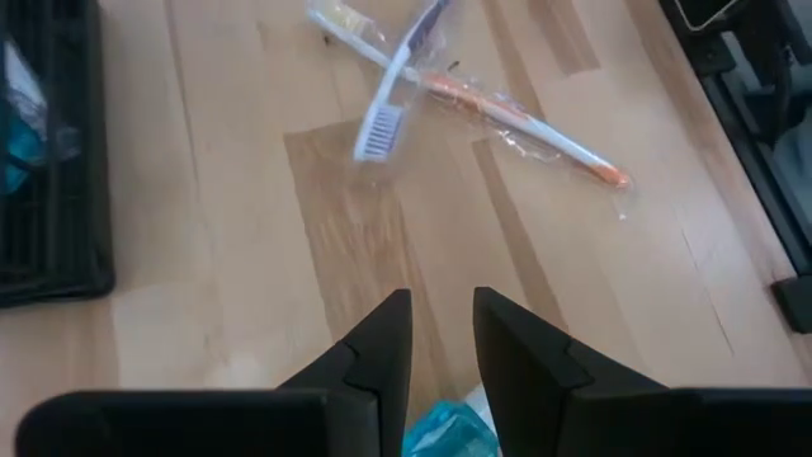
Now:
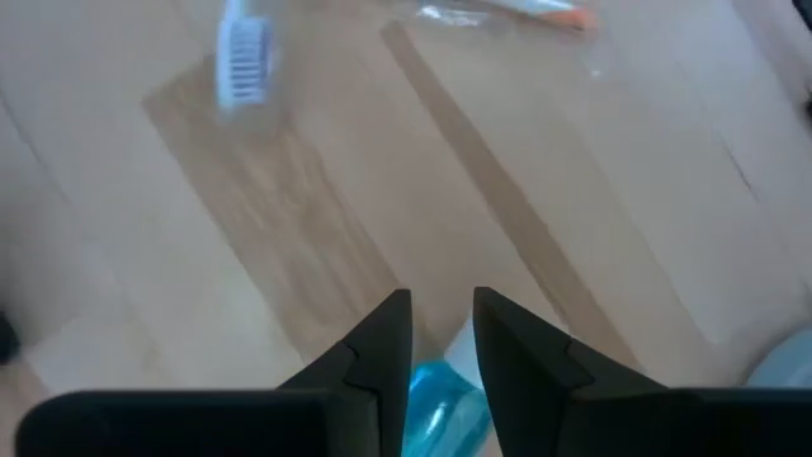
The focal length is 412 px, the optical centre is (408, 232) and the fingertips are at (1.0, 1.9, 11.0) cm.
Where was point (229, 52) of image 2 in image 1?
[372, 122]
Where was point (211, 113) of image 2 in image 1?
[341, 159]
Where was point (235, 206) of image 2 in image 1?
[328, 230]
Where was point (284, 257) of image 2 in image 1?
[352, 283]
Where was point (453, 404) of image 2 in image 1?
[465, 443]
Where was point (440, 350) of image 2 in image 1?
[457, 398]
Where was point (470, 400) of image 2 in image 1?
[480, 442]
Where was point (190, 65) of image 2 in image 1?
[331, 123]
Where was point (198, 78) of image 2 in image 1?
[335, 134]
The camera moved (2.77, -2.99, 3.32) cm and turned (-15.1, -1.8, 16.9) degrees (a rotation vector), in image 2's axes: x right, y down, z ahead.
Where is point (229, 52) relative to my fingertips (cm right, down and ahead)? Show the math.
Match in image 1: (372, 122)
Lens distortion: small
Corrected for the turn = (372, 122) rotated by (15.1, 1.8, -16.9) degrees = (331, 12)
Parallax in x = 331 - 229 = 102 px
Pixels from centre = 331 - 408 = -77 px
Depth = (focal length * move right - pixels from centre * move ahead) / parallax = (412 * 2.77 - (-77) * 3.32) / 102 = (1141.24 - (-255.64)) / 102 = 1396.88 / 102 = 13.7 cm
Right of the camera = (x - centre x) * depth / focal length = (229 - 408) * 13.7 / 412 = -6.0 cm
Down from the camera = (y - centre y) * depth / focal length = (52 - 232) * 13.7 / 412 = -6.0 cm
Offset = (right, down, depth) - fingertips = (-6.0, -6.0, 13.7) - (1.0, 1.9, 11.0) = (-7.0, -7.9, 2.7) cm
Would the fingertips close on that exact spot? no
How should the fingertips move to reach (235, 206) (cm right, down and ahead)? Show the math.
Match in image 1: (328, 230)
Lens distortion: small
Corrected for the turn = (328, 230) rotated by (15.1, 1.8, -16.9) degrees = (326, 143)
Parallax in x = 326 - 235 = 91 px
Pixels from centre = 326 - 408 = -82 px
Depth = (focal length * move right - pixels from centre * move ahead) / parallax = (412 * 2.77 - (-82) * 3.32) / 91 = (1141.24 - (-272.24)) / 91 = 1413.48 / 91 = 15.5 cm
Right of the camera = (x - centre x) * depth / focal length = (235 - 408) * 15.5 / 412 = -6.5 cm
Down from the camera = (y - centre y) * depth / focal length = (206 - 232) * 15.5 / 412 = -1.0 cm
Offset = (right, down, depth) - fingertips = (-6.5, -1.0, 15.5) - (1.0, 1.9, 11.0) = (-7.5, -2.9, 4.5) cm
Would the fingertips close on that exact spot? no
